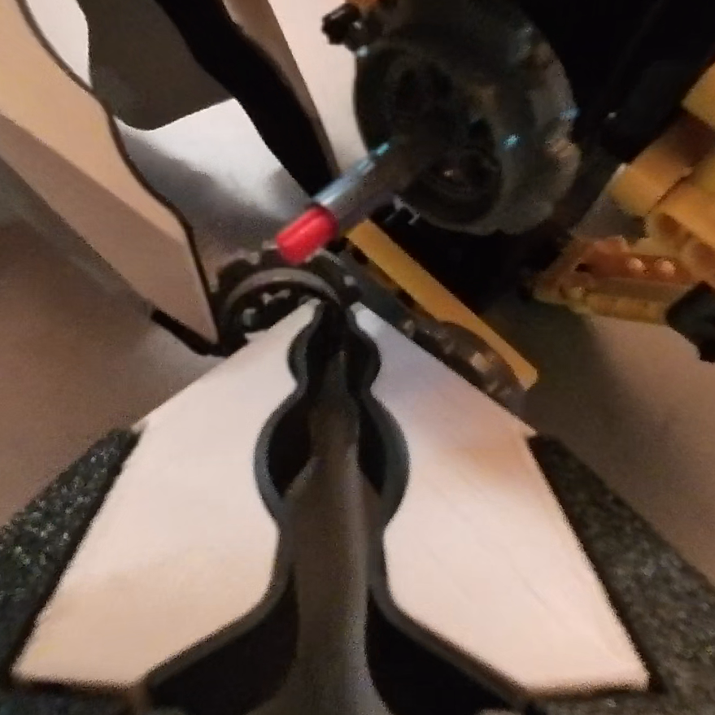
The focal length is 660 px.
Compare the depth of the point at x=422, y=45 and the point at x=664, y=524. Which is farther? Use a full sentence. Measured from the camera, the farther of the point at x=422, y=45 and the point at x=664, y=524 is the point at x=664, y=524.
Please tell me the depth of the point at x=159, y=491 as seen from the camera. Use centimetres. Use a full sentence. From the look of it, the point at x=159, y=491 is 8.5 cm from the camera.
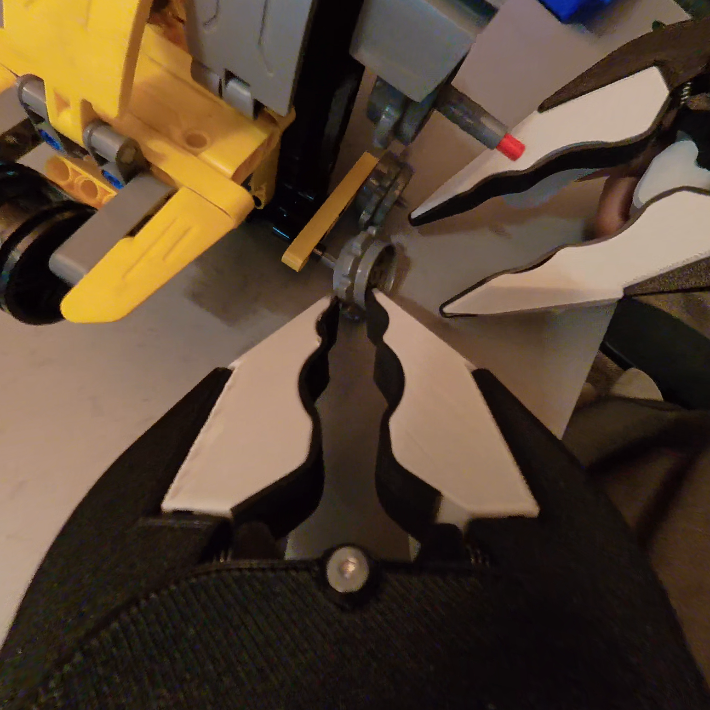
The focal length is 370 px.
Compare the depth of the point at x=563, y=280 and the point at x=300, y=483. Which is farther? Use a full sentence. Measured from the camera, the farther of the point at x=563, y=280 and the point at x=300, y=483 is the point at x=563, y=280.
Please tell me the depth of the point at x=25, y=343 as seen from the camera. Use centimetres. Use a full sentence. From the look of it, the point at x=25, y=343 is 12.9 cm from the camera.
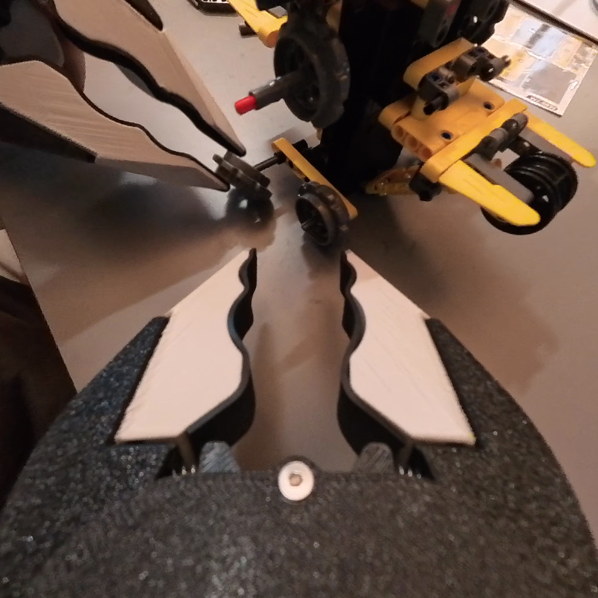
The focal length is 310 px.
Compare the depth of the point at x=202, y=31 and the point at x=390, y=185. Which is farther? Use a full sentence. Measured from the camera, the farther of the point at x=202, y=31 and the point at x=390, y=185 is the point at x=202, y=31.
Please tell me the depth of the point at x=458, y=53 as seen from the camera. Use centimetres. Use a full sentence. From the look of it, the point at x=458, y=53 is 12.5 cm from the camera.
